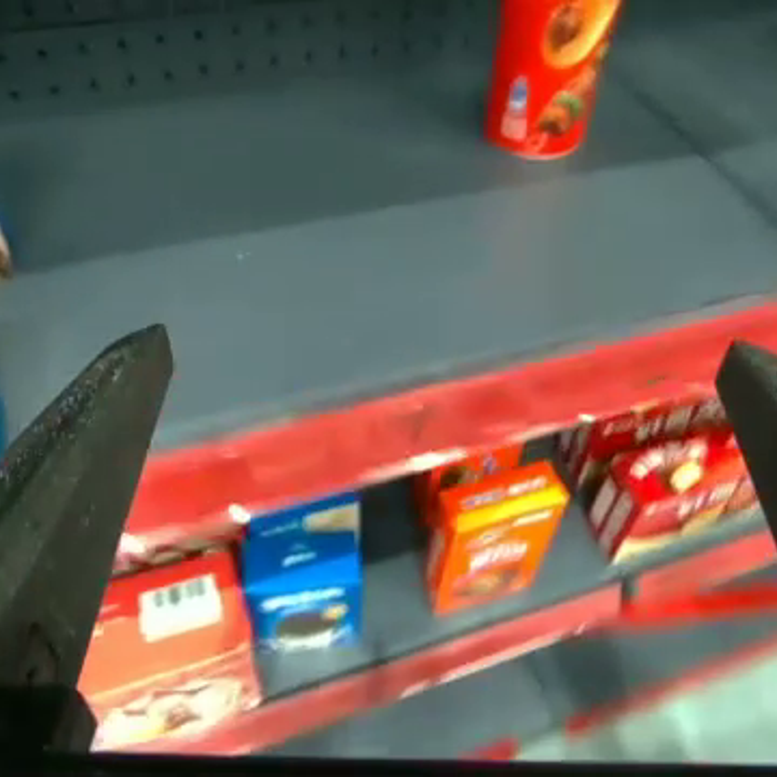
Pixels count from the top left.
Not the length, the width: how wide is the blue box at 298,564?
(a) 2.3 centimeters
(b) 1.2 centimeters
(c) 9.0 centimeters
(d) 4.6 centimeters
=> (c) 9.0 centimeters
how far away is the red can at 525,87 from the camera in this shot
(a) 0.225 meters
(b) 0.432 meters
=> (b) 0.432 meters
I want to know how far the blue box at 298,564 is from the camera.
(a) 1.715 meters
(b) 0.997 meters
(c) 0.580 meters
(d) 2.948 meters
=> (c) 0.580 meters
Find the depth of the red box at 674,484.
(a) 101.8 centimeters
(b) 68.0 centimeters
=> (b) 68.0 centimeters
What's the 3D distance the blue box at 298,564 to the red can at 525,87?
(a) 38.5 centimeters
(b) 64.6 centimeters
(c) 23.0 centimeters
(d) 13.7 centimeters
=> (a) 38.5 centimeters
